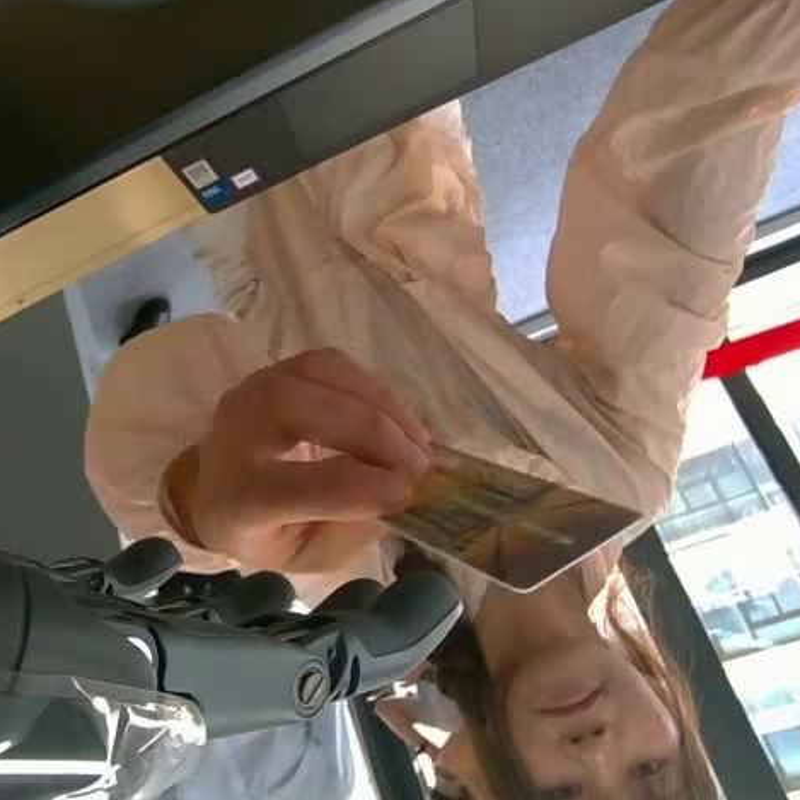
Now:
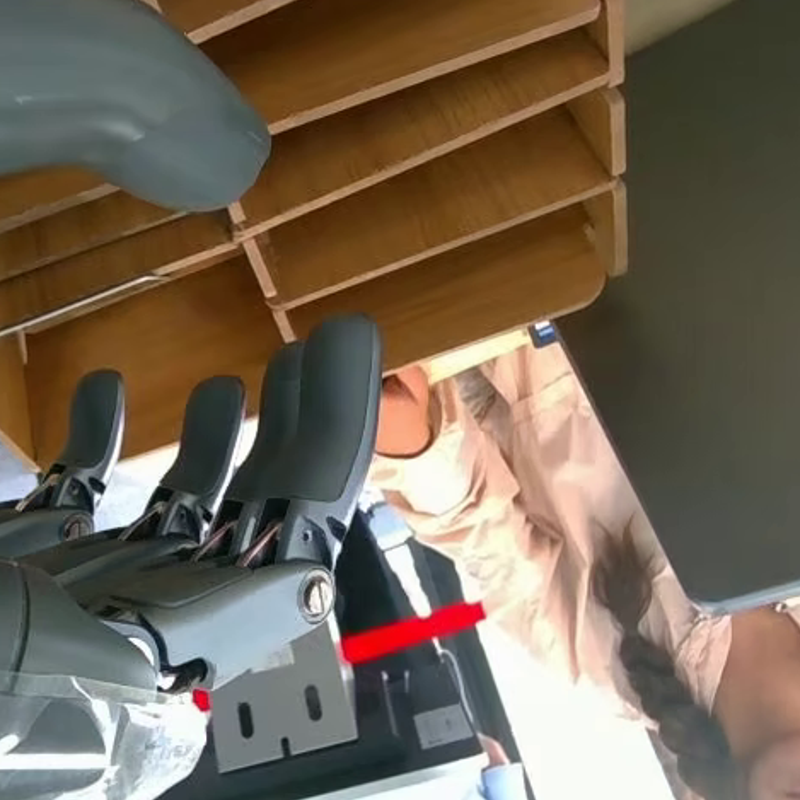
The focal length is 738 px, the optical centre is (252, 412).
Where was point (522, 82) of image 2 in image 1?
out of view
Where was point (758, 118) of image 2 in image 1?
out of view
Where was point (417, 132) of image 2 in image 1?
out of view
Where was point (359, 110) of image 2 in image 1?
out of view
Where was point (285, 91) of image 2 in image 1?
out of view
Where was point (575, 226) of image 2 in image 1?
out of view
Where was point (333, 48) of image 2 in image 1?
out of view
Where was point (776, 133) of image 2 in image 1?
out of view
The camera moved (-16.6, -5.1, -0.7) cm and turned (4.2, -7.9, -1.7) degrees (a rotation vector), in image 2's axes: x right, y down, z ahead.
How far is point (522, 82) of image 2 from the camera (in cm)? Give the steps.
Match in image 1: out of view, so can't triangulate
Estimated depth ≈ 18.2 cm
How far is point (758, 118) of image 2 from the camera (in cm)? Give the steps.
Match in image 1: out of view, so can't triangulate
Estimated depth ≈ 24.3 cm
